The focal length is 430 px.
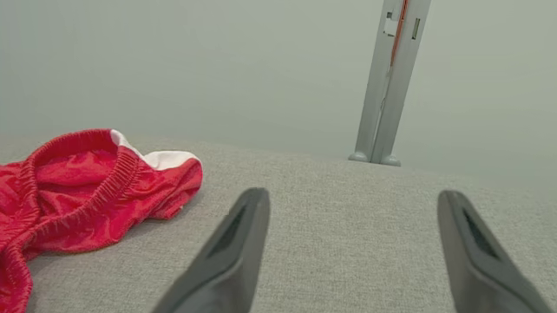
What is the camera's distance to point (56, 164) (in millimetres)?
322

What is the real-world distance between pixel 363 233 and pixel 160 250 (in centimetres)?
15.2

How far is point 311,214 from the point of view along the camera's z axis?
354mm

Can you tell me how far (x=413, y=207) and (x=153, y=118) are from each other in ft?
1.829

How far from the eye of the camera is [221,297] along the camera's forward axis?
7.9 centimetres

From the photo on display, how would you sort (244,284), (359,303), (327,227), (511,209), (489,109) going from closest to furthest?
(244,284) < (359,303) < (327,227) < (511,209) < (489,109)

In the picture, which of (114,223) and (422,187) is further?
(422,187)

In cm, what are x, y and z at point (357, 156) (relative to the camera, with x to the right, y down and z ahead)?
(15.2, 0.0, 81.2)

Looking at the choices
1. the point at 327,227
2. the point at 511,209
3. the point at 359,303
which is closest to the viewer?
the point at 359,303

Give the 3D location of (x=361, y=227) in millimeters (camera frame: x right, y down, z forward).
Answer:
(68, 59, 342)

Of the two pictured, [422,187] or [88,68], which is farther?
[88,68]

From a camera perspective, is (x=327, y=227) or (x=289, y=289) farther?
(x=327, y=227)

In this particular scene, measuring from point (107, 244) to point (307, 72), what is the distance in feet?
1.714

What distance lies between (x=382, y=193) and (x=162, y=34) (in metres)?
0.502

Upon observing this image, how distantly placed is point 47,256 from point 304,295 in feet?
0.550

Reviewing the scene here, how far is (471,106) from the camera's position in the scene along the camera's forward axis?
0.758 m

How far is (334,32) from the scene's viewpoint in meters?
0.721

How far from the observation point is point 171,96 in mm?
783

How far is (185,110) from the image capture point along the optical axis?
0.793 meters

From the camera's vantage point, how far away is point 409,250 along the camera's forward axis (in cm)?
31.8

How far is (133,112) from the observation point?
79.9cm

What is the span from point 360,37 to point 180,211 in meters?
0.499

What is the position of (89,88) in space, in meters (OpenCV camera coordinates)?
(-0.321, -0.115, 0.785)
